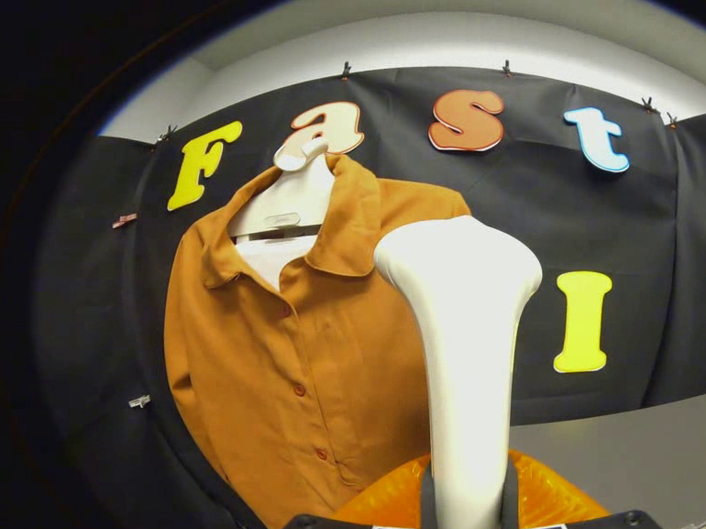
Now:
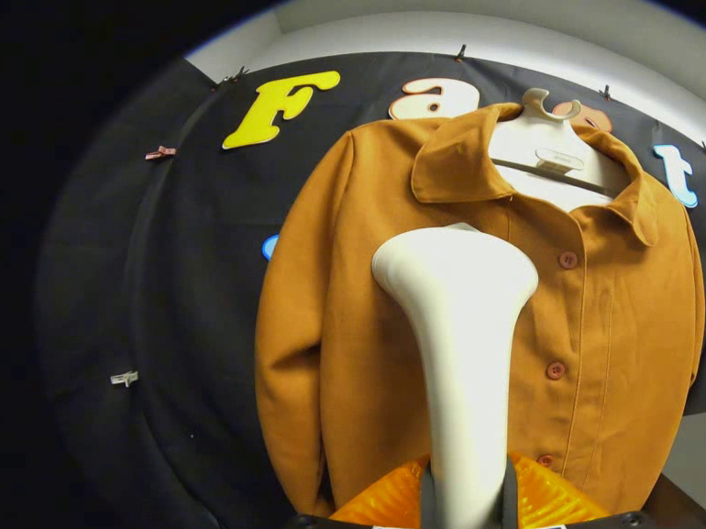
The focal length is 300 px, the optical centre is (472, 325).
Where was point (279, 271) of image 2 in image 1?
[170, 340]
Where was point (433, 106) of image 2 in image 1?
[317, 136]
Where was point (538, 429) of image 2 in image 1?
[301, 429]
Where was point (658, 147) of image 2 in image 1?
[571, 113]
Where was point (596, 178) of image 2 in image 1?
[324, 219]
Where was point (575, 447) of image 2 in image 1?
[337, 446]
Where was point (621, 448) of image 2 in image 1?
[387, 453]
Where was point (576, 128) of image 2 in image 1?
[330, 165]
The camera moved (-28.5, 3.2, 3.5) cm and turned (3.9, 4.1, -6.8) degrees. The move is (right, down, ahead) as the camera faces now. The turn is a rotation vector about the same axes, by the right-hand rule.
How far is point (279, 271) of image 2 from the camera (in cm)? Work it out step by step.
Match in image 1: (170, 340)
Lens distortion: too large to triangulate
Depth by eye ≈ 17.6 cm
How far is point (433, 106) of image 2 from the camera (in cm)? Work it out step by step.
Match in image 1: (317, 136)
Lens distortion: too large to triangulate
Depth by eye ≈ 53.6 cm
